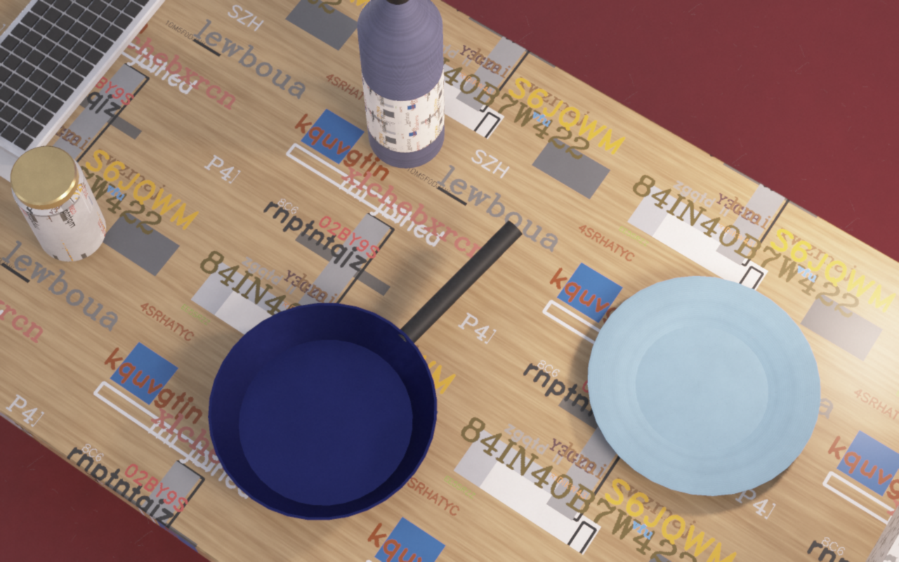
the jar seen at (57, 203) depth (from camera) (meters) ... 1.7
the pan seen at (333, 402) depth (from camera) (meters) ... 1.7
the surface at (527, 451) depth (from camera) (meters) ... 1.7
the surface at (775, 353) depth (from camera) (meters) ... 1.8
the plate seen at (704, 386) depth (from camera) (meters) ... 1.7
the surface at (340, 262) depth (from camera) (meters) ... 1.8
